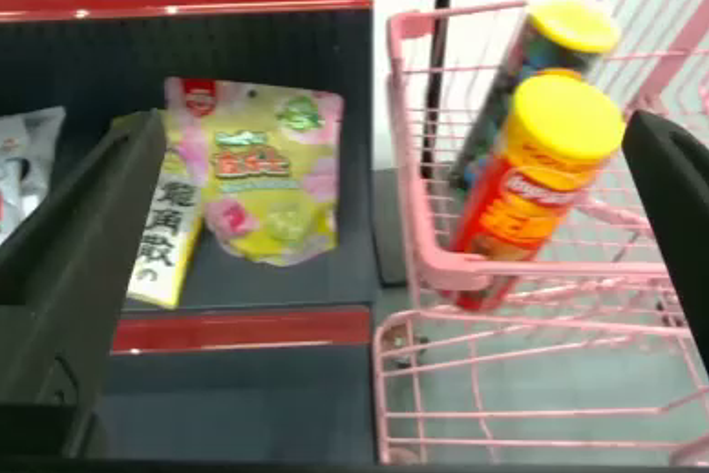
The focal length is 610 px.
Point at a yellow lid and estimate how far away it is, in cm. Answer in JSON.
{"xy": [569, 17], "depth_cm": 45.5}
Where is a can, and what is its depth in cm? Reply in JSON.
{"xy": [560, 139], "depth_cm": 36.2}
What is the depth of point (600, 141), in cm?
36.2
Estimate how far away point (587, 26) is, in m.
0.450
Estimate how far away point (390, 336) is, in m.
1.058
